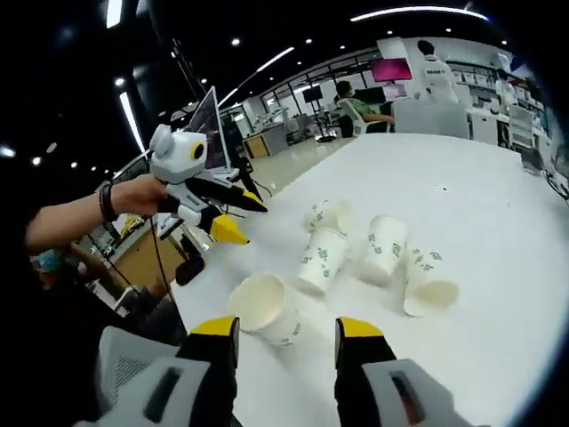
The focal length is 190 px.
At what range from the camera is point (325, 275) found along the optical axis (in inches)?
9.63

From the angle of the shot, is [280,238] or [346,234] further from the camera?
[280,238]

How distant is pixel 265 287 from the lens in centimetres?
18.7

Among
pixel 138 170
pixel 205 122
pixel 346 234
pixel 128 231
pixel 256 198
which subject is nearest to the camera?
pixel 256 198

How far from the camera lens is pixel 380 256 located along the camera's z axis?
21.6 cm

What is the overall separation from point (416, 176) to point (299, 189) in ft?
1.22

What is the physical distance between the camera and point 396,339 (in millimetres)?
167

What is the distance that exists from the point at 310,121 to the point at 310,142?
1.15 meters

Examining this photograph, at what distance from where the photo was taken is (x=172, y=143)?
0.19m

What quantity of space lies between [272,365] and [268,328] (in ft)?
0.32

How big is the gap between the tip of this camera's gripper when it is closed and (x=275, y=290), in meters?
0.06

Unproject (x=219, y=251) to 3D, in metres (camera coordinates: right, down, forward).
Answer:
(-0.182, 0.064, 0.483)

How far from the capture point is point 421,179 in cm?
39.3

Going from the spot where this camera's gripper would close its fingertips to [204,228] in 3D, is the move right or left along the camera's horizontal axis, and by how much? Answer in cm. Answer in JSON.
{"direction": "left", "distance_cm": 11.5}

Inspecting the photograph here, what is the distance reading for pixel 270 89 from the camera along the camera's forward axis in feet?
16.20

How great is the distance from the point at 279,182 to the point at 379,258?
2.69 metres

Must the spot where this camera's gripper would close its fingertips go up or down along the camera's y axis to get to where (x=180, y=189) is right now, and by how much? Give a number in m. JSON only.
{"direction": "up", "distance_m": 0.106}

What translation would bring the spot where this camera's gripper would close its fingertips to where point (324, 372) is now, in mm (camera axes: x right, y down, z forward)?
(35, 117, 42)

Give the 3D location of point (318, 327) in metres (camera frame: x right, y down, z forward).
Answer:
(0.044, 0.135, 0.225)

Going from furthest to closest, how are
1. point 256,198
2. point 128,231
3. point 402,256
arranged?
1. point 128,231
2. point 256,198
3. point 402,256

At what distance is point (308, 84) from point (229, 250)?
5963mm

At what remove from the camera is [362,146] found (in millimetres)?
766

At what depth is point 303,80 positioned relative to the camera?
4.37m

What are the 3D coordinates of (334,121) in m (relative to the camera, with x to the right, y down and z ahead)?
(1.220, -2.669, 4.005)

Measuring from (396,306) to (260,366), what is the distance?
7.92 inches

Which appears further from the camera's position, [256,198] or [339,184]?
[339,184]

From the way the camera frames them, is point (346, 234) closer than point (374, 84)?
Yes
